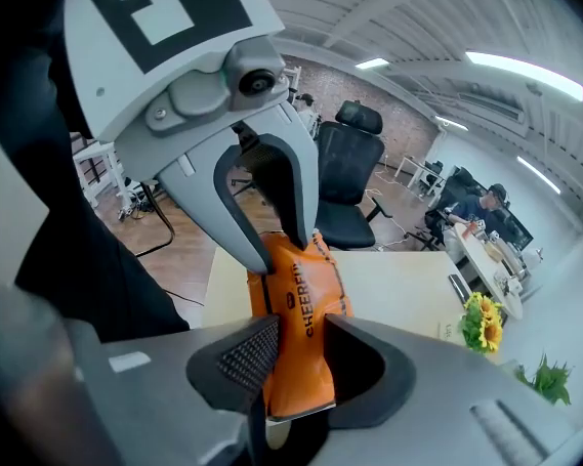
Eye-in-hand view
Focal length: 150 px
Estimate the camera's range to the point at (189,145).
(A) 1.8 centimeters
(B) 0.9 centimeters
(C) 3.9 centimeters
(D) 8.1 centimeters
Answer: D
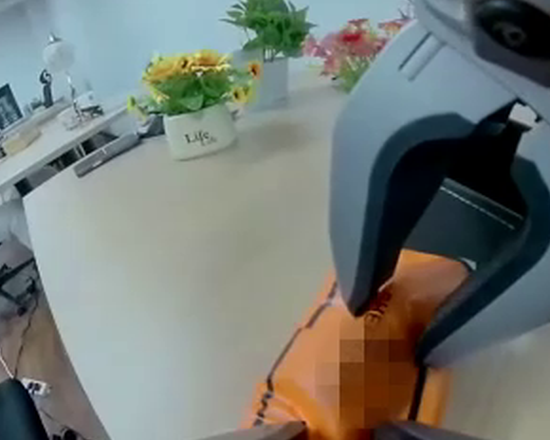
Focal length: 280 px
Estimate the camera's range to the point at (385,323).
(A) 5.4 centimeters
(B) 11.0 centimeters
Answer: B
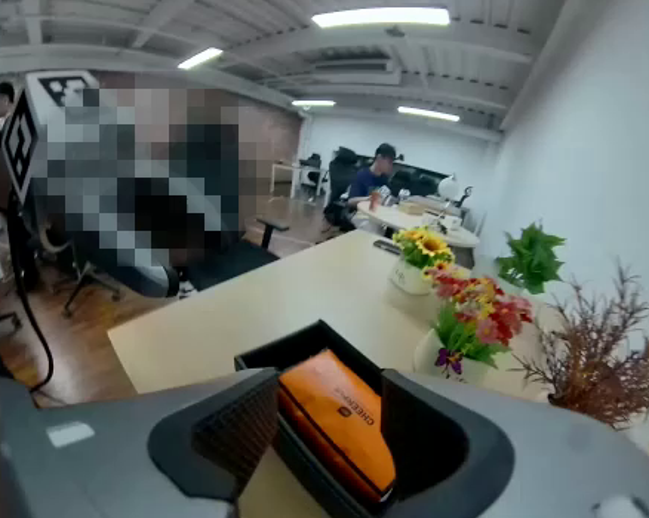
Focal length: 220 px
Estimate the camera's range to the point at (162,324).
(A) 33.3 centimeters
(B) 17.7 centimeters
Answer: A
